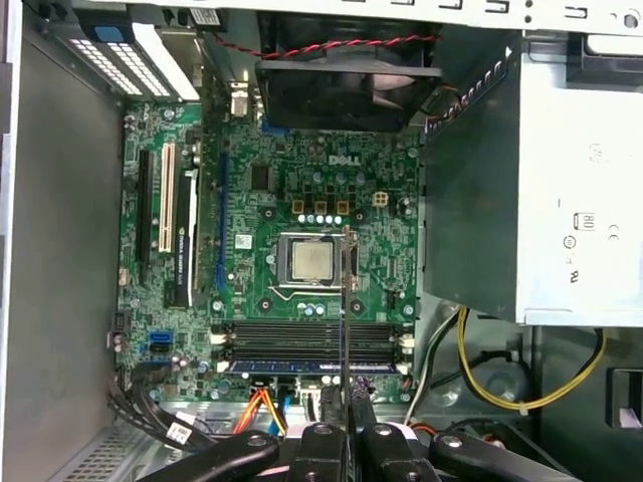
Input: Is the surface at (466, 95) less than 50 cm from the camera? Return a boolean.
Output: true
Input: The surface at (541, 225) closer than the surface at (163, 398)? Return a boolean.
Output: true
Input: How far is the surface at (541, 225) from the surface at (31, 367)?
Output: 29 cm
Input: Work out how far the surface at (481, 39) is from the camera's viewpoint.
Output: 20 cm
